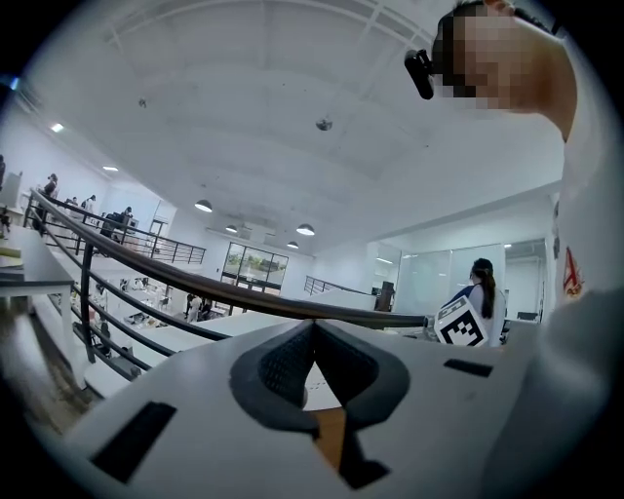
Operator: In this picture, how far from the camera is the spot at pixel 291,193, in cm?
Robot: Roughly 456.5 centimetres.
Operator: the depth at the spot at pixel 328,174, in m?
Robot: Roughly 3.502 metres.
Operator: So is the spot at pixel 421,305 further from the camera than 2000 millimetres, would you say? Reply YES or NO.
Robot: YES.
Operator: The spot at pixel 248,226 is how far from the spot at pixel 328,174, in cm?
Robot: Roughly 411.3 centimetres.
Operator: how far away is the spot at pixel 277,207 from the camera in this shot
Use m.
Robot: Roughly 5.547 metres.
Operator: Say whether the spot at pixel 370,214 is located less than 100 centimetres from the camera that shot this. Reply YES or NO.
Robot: NO.
